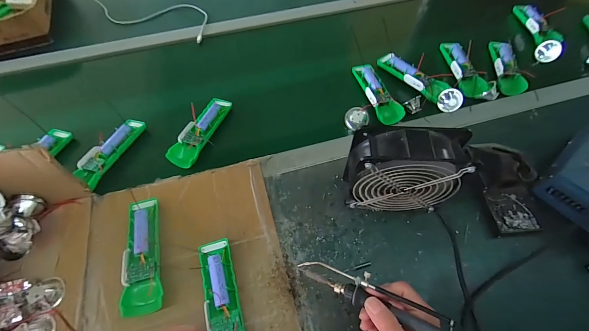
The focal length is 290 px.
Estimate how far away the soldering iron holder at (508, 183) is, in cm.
44.6
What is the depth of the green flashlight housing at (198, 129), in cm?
54.1
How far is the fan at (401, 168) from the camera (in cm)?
41.0
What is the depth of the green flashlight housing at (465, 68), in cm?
59.1
